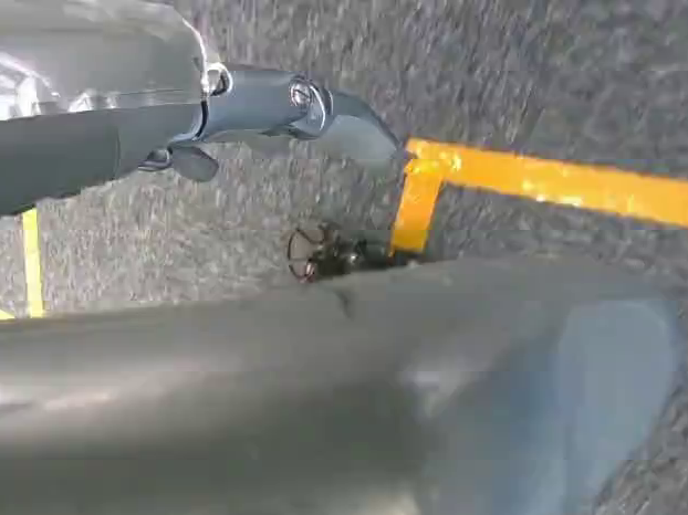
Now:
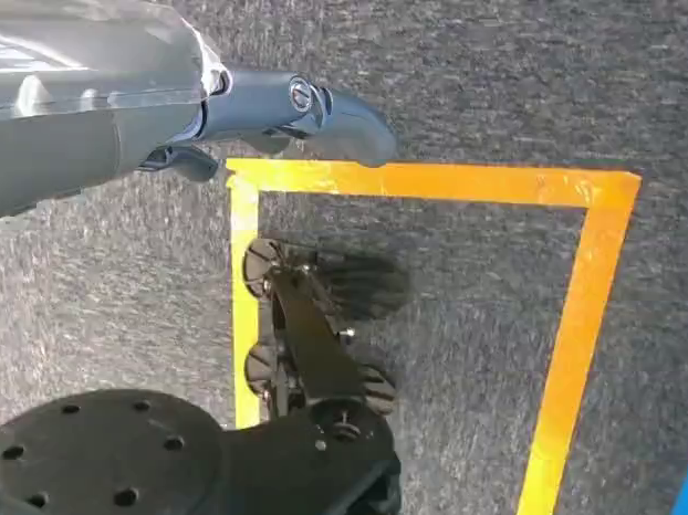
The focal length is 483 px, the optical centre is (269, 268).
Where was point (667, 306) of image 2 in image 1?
out of view
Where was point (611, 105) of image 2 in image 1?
out of view
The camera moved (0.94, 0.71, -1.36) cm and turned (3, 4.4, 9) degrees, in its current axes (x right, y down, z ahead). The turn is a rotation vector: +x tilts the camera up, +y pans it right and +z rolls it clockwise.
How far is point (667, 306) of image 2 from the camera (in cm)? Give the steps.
Match in image 1: out of view, so can't triangulate
Depth ≈ 18.5 cm
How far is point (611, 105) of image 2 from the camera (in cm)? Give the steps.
Match in image 1: out of view, so can't triangulate
Depth ≈ 16.8 cm
